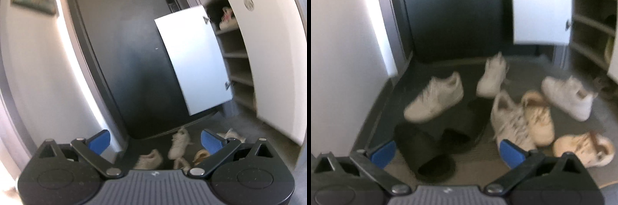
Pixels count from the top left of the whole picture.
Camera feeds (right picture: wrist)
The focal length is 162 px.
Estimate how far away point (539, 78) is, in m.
0.78
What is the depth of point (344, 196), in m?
0.05
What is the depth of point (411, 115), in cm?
63.0
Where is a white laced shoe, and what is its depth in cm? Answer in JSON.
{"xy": [511, 122], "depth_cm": 45.8}
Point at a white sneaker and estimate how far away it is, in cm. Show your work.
Position in the image: (435, 98)
Edge pixels: (404, 116), (461, 79)
Span in pixels = sqrt((461 - 404)**2 + (116 - 79)**2) = 68 px
Physical span ~ 28.8 cm
Depth = focal length * physical span / span in pixels = 162 * 28.8 / 68 = 68.6 cm
